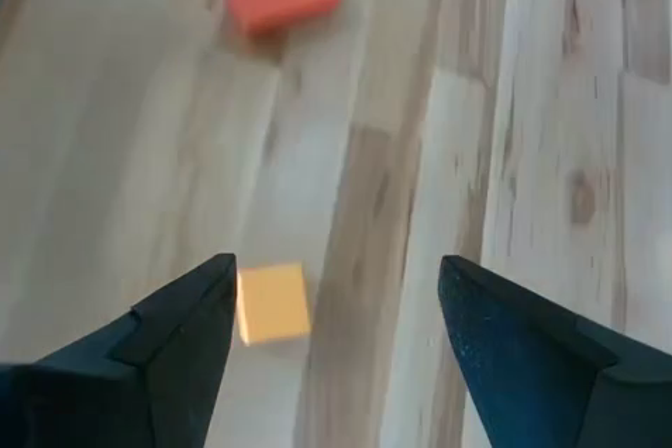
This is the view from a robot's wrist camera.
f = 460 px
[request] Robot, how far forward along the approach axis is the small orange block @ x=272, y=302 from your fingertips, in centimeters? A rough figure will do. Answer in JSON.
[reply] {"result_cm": 7}
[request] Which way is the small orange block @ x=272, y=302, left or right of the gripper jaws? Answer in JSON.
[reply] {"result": "left"}
